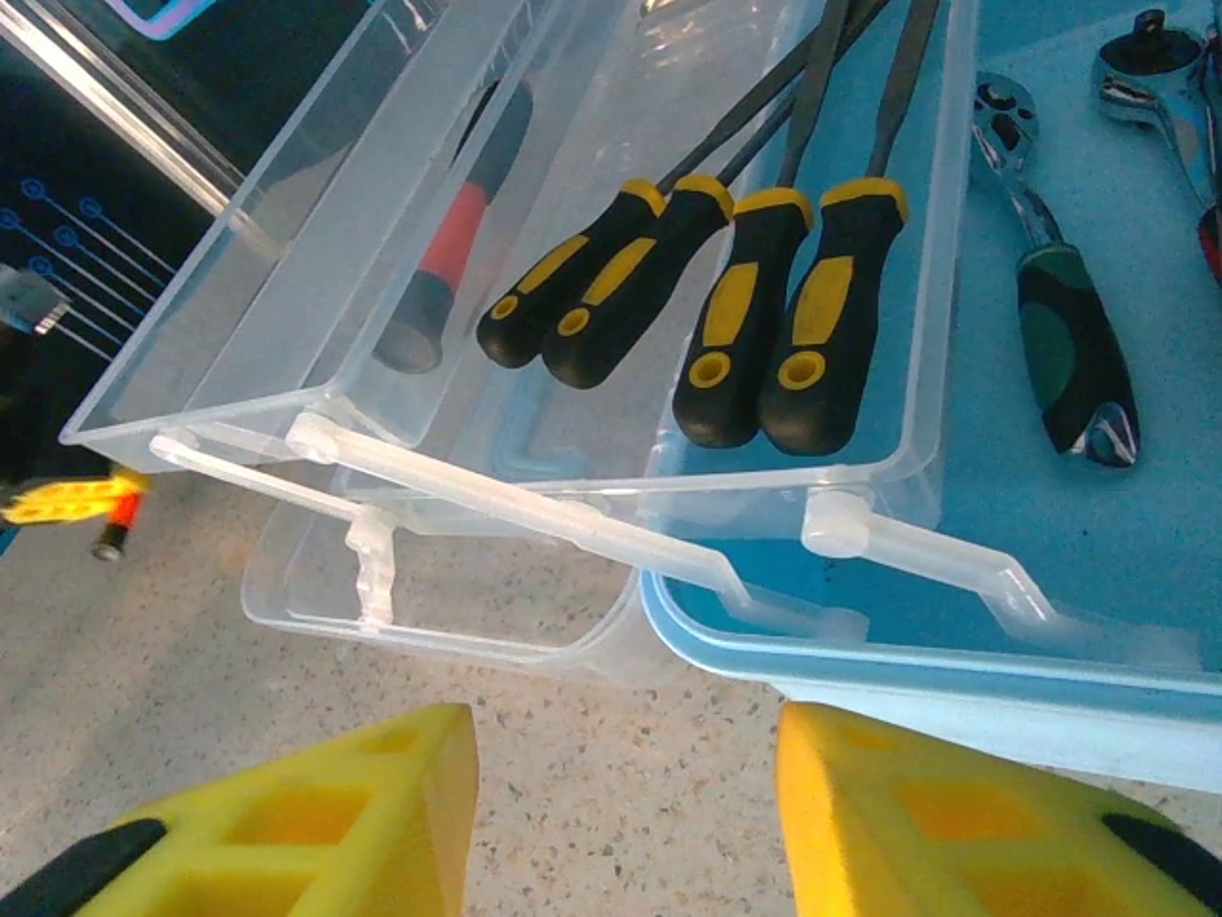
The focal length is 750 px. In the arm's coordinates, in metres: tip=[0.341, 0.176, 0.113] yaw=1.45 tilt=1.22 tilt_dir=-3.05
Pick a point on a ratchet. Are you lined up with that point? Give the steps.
Ratchet: at (1070, 344)
Where the gripper would land, going straight down: (859, 888)
Error right in the picture ≈ 0.082 m
Error up in the picture ≈ 0.105 m
Picture right, in the arm's axes = (cos(yaw), sin(yaw)) = (cos(1.45), sin(1.45)) = (0.121, 0.993)
Picture up, in the arm's axes = (-sin(yaw), cos(yaw)) = (-0.993, 0.121)
Move = error right · picture right + error up · picture up = 0.082 · (0.121, 0.993) + 0.105 · (-0.993, 0.121) = (-0.094, 0.094) m
New position = tip + move = (0.341, 0.176) + (-0.094, 0.094) = (0.247, 0.270) m
Distance to move = √((-0.094)² + 0.094²) = 0.133 m
Lined up (within 0.02 m)? 0.133 ≥ 0.02, so no
